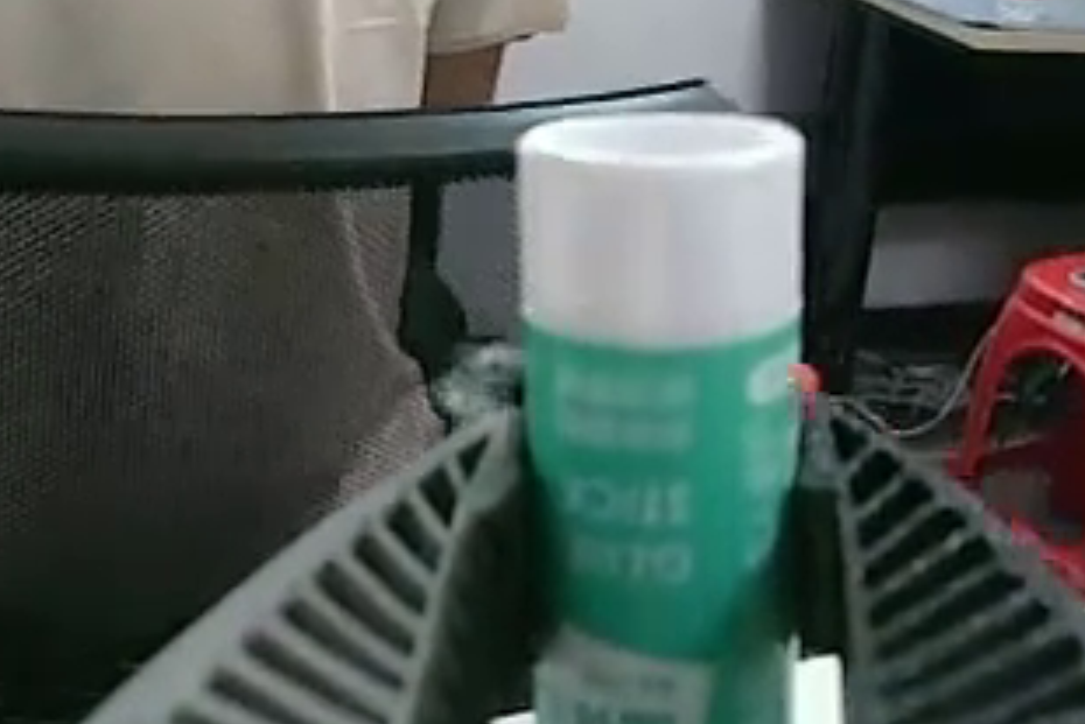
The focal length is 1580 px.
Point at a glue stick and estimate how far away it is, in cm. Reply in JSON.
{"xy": [659, 389], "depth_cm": 10.7}
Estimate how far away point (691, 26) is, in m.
2.34
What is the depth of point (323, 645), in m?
0.10
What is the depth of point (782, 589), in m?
0.12
